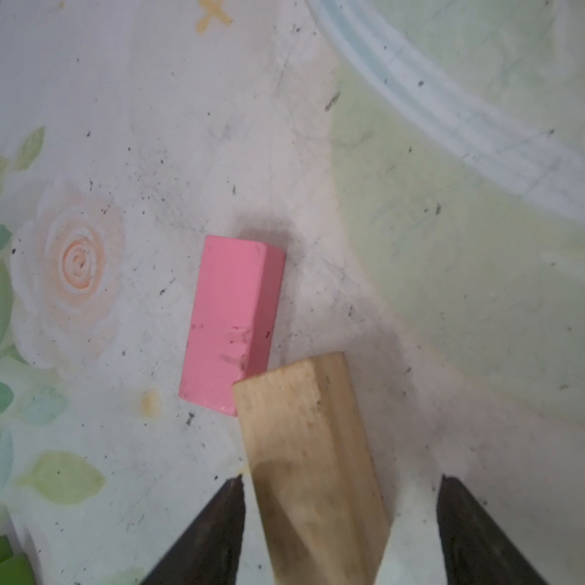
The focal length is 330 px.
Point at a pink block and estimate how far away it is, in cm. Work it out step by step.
Position in the image: (241, 264)
Edge pixels: (191, 319), (271, 333)
Size in pixels = √((271 - 191)² + (333 - 319)²) = 81 px
True size ≈ 3.1 cm
Distance from the camera = focal length · true size / size in pixels = 330 · 3.1 / 81 = 12.6 cm
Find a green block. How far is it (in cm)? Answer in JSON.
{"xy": [17, 563], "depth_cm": 16.8}
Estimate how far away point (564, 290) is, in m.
0.10
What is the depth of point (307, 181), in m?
0.13
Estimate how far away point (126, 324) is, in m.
0.16
